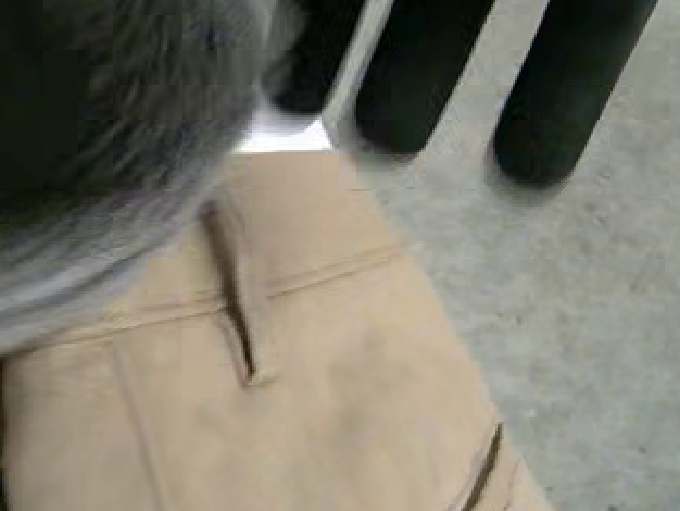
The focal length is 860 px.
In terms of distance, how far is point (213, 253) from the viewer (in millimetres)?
172

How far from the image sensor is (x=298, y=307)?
0.195 meters

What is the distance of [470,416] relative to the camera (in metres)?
0.249

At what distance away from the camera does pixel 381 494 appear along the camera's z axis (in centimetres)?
18.7

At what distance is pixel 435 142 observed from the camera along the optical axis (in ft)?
1.707

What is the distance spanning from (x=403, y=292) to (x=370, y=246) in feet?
0.056

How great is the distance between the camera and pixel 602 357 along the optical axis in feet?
1.756

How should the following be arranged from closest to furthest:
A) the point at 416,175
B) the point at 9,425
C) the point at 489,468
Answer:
the point at 9,425 < the point at 489,468 < the point at 416,175

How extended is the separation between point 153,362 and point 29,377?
22 mm

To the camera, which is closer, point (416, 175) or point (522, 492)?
point (522, 492)

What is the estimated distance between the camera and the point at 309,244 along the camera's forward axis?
21.4 cm

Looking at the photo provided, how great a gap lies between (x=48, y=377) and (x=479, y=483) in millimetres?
127

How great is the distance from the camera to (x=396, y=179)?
532mm

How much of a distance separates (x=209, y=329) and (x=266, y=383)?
0.017 metres

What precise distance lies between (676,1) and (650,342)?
19.4cm

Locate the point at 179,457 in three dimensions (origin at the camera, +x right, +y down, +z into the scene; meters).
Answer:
(-0.028, 0.035, 0.148)

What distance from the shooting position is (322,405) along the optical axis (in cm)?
18.5

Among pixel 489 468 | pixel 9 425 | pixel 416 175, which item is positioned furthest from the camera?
pixel 416 175

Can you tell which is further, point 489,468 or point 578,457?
point 578,457

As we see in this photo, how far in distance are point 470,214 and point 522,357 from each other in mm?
96

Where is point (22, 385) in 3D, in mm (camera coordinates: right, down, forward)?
(-53, 22, 140)

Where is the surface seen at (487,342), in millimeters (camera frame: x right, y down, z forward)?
(90, 53, 548)

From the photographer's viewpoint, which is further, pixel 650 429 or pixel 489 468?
pixel 650 429
